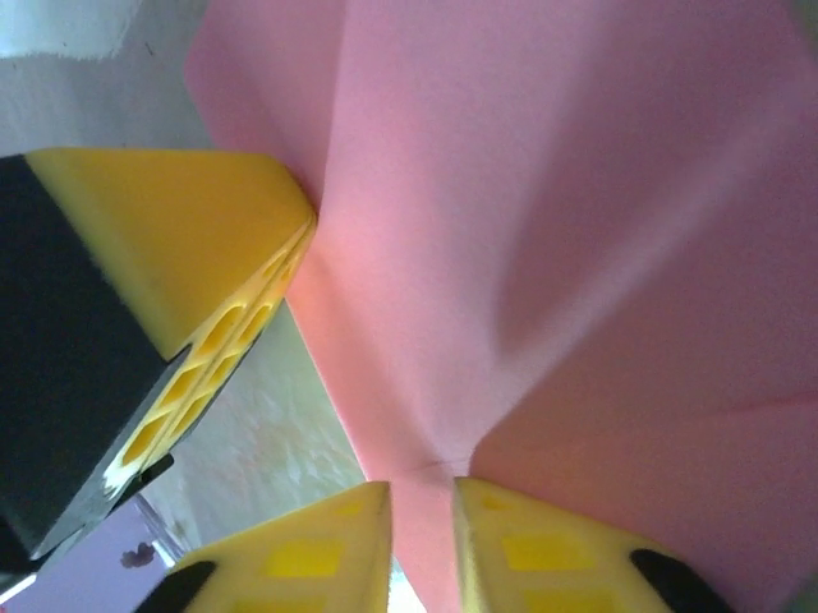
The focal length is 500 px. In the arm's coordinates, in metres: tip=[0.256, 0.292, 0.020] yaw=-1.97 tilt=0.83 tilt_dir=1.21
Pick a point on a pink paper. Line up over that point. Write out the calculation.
Pink paper: at (564, 256)
Where the gripper would land: (446, 483)
Offset right in the image ≈ 0.019 m
Offset up in the image ≈ 0.053 m
Image right, in the arm's axes = (cos(yaw), sin(yaw)) = (cos(-1.97), sin(-1.97)) = (-0.389, -0.921)
Image up, in the arm's axes = (-sin(yaw), cos(yaw)) = (0.921, -0.389)
Move = offset right × image right + offset up × image up = 0.019 × (-0.389, -0.921) + 0.053 × (0.921, -0.389) = (0.041, -0.038) m
Target = tip + move = (0.256, 0.292) + (0.041, -0.038) = (0.297, 0.254) m
Distance to move = √(0.041² + (-0.038)²) = 0.056 m
Lined up before the move (within 0.02 m)? 0.056 ≥ 0.02, so no
